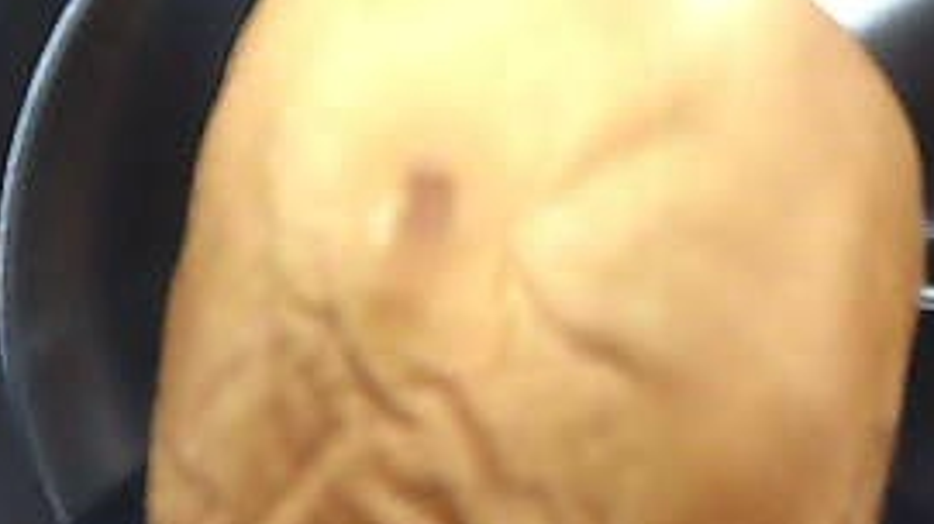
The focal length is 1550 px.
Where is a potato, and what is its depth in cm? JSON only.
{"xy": [518, 277], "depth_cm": 8.2}
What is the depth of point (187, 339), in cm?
8.8
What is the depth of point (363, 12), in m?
0.085
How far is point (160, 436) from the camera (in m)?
0.090
